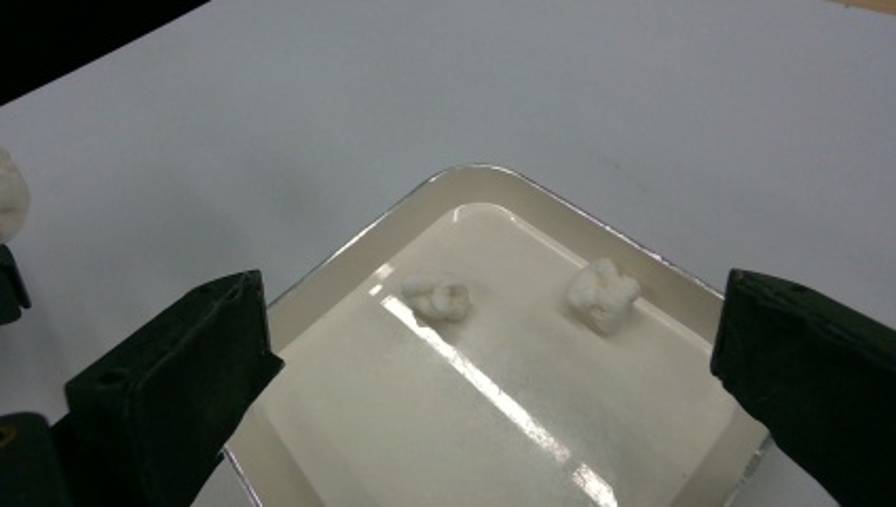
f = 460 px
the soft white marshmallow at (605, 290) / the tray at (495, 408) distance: 2 in
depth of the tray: 6 in
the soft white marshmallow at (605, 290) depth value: 6 in
